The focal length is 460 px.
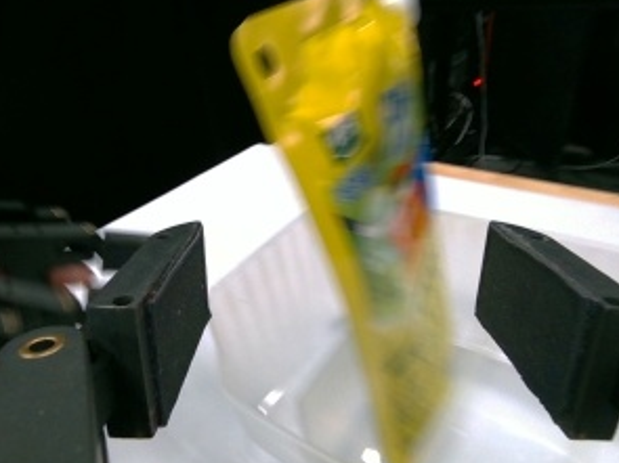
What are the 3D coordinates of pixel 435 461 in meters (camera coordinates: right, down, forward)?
(0.065, 0.119, 0.234)

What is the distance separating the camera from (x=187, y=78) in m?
1.30

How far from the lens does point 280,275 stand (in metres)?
0.28

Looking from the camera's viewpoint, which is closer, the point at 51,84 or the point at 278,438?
the point at 278,438

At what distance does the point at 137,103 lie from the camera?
1196 mm

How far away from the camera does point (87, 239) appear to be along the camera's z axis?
229mm

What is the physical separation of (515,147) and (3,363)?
1957mm

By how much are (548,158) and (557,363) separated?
1733mm

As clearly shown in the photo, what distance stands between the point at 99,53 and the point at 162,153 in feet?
1.03

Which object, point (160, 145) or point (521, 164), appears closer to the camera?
point (160, 145)

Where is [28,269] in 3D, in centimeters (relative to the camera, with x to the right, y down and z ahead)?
(-13.7, 1.8, 21.9)

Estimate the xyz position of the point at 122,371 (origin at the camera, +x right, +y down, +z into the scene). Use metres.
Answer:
(-0.029, 0.021, 0.069)

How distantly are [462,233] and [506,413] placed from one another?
103mm

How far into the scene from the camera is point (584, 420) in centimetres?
7.4

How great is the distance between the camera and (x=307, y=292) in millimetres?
296

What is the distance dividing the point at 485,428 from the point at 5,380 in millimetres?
248

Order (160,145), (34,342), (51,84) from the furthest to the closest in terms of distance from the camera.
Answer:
(160,145), (51,84), (34,342)

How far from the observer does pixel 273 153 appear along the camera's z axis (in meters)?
0.60

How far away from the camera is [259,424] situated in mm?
225

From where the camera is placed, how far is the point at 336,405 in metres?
0.27

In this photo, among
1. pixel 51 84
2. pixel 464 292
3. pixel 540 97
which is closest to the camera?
pixel 464 292

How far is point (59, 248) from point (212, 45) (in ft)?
4.13

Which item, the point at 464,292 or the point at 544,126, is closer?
the point at 464,292
